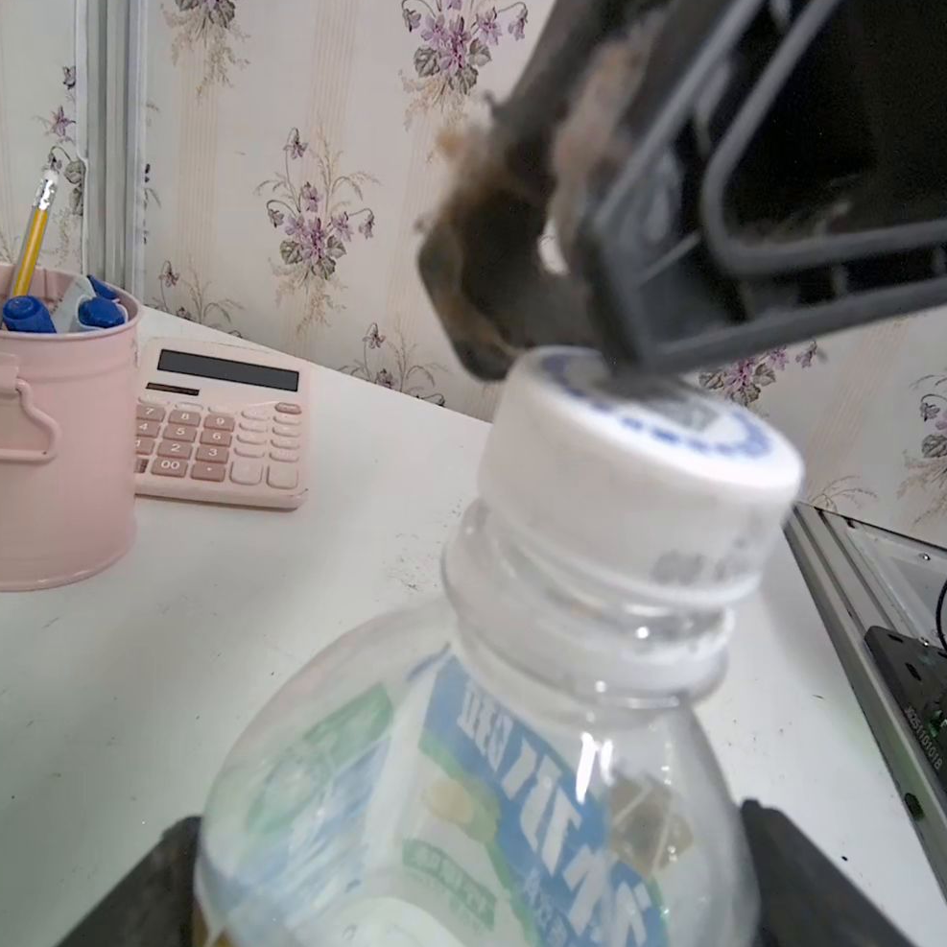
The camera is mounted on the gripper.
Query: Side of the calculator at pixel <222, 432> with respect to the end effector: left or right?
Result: left
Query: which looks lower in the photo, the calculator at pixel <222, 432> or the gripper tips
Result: the gripper tips
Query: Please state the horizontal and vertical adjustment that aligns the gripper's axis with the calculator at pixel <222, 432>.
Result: 17.2 centimeters left, then 7.8 centimeters down
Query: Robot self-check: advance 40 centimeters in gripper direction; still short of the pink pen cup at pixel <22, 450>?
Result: nope
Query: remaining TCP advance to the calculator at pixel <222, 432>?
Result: 33.3 centimeters
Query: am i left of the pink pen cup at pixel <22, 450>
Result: nope
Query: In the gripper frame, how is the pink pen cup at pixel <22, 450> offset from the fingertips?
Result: 18.9 centimeters left, then 2.2 centimeters down, then 18.0 centimeters forward
